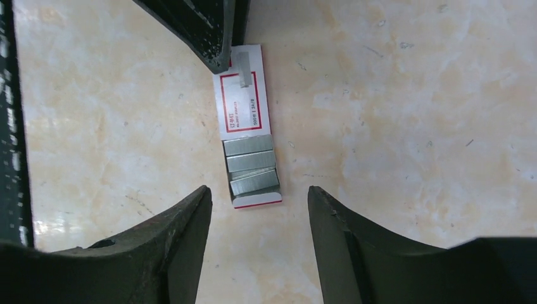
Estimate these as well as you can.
Measured left/right from the fingertips, the white-and-red box at pixel [241, 101] sits 1.6 centimetres left.
Along the tool axis, the white-and-red box at pixel [241, 101] sits beyond the tool tip by 8.1 centimetres.
